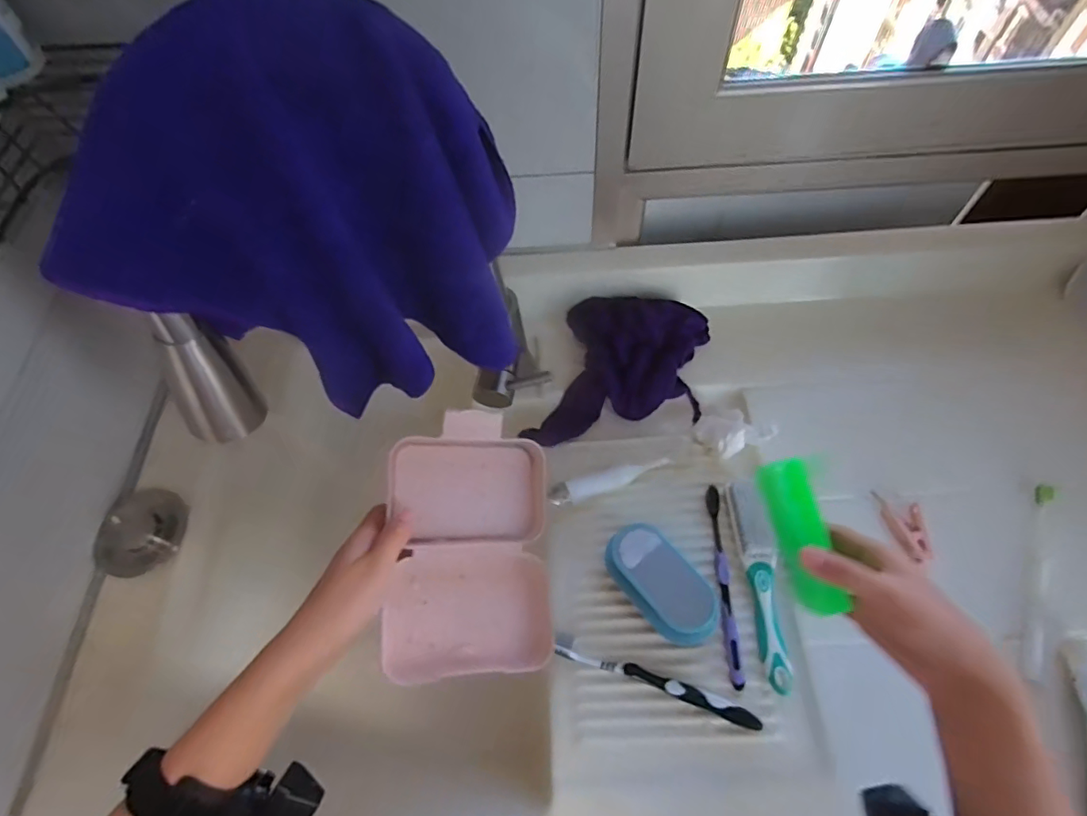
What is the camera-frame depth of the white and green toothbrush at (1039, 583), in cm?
47.8
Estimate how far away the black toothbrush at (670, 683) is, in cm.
46.2
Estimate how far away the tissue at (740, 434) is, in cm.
56.6
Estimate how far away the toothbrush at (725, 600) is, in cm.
50.5
